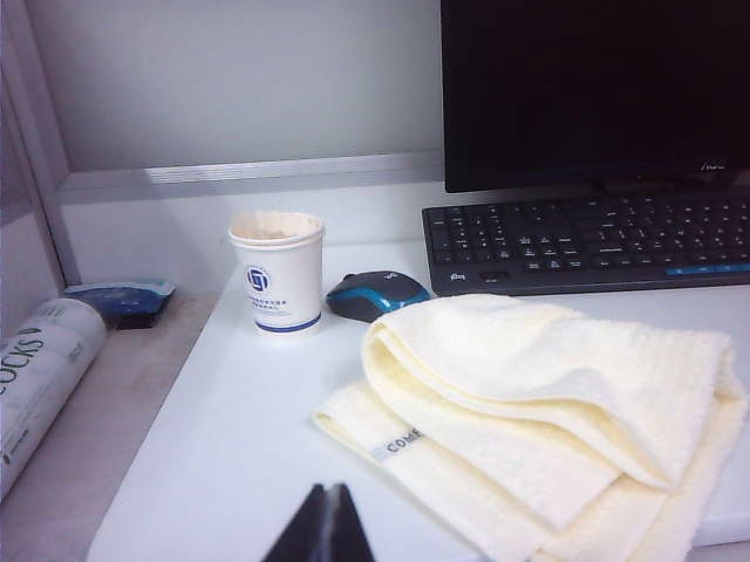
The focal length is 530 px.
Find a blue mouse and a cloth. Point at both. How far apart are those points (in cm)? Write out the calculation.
Blue mouse: at (375, 294), depth ≈ 44.7 cm
Cloth: at (550, 423), depth ≈ 28.7 cm
Offset across the image ≈ 11.7 cm
Depth offset = 44.7 - 28.7 = 16.0 cm
Straight-line distance = √(offset across the image² + depth offset²) = √(11.7² + 16.0²) = 19.8 cm
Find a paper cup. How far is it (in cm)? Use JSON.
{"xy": [279, 272], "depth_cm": 39.7}
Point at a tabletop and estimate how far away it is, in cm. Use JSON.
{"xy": [222, 445], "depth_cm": 32.5}
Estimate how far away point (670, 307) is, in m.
0.462
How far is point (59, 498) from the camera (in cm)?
35.9
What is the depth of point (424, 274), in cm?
55.5
